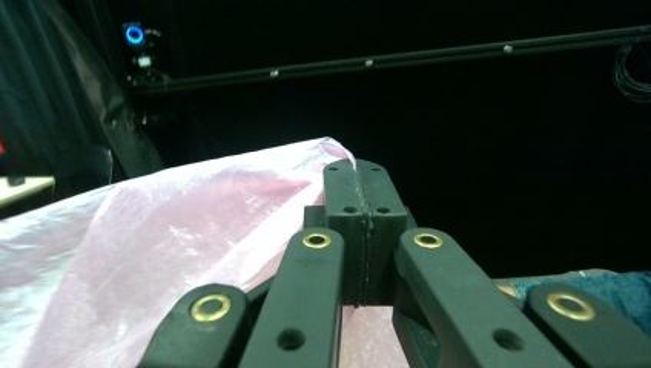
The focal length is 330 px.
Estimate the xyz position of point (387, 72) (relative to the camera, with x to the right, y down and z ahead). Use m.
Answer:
(0.216, -0.390, 1.160)

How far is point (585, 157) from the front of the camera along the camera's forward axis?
114.6 cm

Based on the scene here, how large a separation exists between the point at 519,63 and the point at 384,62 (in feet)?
1.421

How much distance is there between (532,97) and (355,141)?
615mm

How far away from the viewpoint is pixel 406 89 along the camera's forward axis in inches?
46.02

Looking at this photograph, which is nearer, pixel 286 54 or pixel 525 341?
pixel 525 341

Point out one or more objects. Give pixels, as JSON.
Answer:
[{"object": "thin film", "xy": [175, 247]}]

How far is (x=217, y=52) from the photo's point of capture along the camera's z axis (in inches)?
49.46

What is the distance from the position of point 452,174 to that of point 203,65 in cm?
104.3

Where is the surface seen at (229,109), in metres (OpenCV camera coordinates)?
(-0.394, -0.306, 1.362)

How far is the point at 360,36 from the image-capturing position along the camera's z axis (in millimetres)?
1134

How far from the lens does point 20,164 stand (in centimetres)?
190.2

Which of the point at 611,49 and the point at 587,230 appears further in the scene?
the point at 587,230

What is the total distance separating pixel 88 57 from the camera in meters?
1.249

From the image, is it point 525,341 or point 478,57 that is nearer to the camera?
point 525,341

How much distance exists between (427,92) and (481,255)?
27.99 inches

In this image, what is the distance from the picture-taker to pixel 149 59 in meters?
1.302

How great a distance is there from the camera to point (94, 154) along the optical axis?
1884 mm
